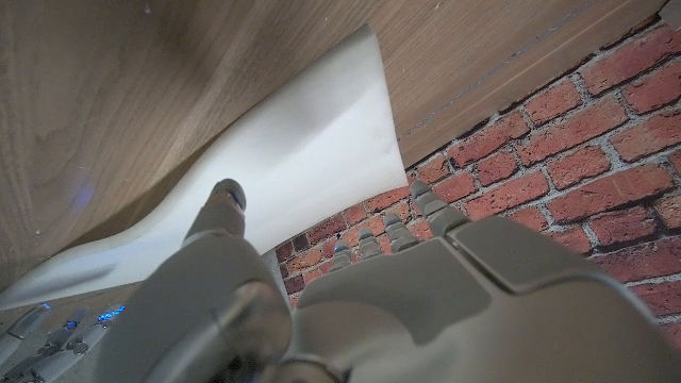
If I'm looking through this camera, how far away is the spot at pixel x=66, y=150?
approximately 0.174 m
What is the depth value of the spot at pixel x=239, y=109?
approximately 0.211 m
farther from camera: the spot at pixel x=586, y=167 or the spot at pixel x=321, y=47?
the spot at pixel x=586, y=167
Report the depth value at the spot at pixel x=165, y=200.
approximately 0.243 m
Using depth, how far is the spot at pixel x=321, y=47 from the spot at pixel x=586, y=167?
approximately 0.635 m
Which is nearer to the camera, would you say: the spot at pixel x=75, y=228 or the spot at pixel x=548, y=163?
the spot at pixel x=75, y=228
